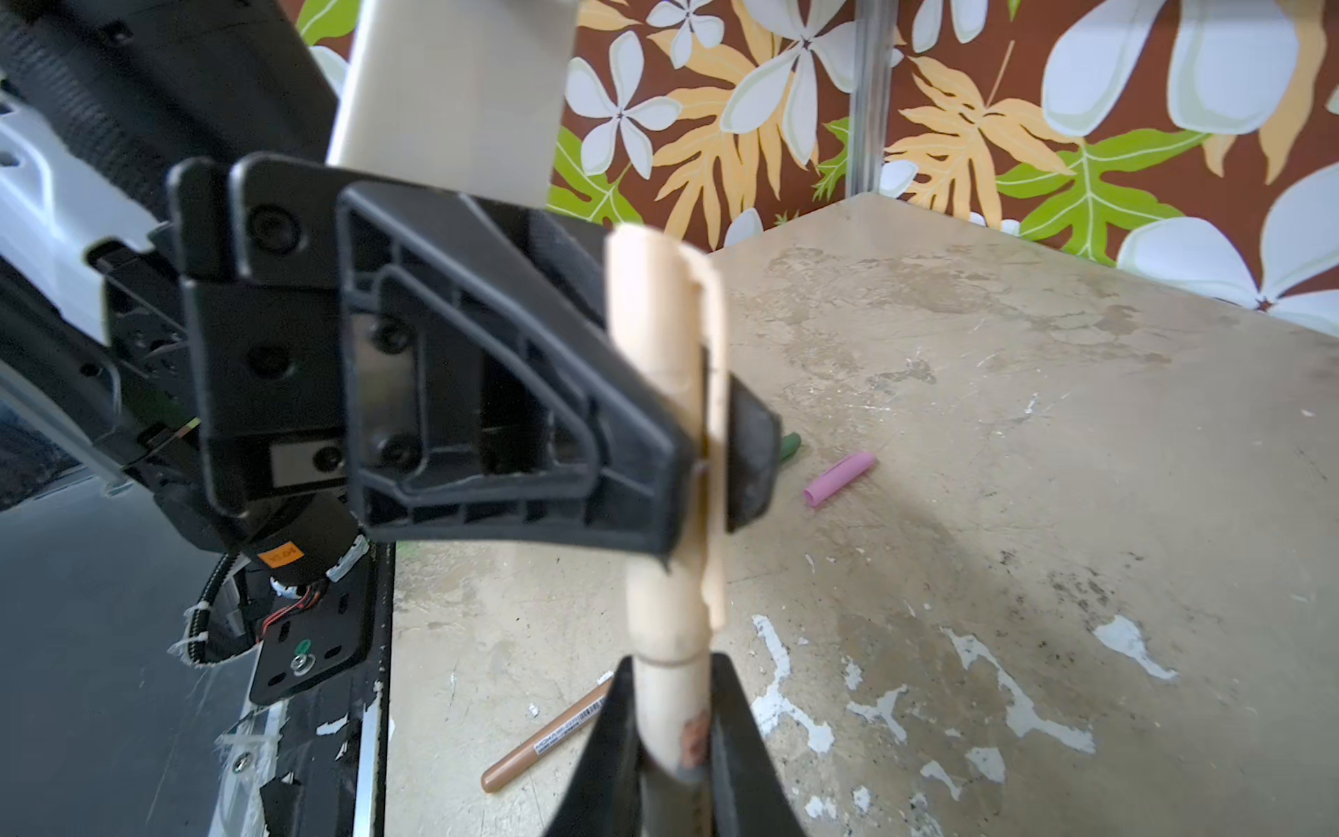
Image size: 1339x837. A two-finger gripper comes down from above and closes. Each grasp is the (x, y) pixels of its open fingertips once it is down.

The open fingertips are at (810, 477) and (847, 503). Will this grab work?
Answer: Yes

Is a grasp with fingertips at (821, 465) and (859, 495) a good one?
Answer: Yes

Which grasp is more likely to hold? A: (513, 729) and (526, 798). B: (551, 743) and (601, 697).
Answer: A

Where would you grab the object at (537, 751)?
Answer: [[534, 716], [552, 776]]

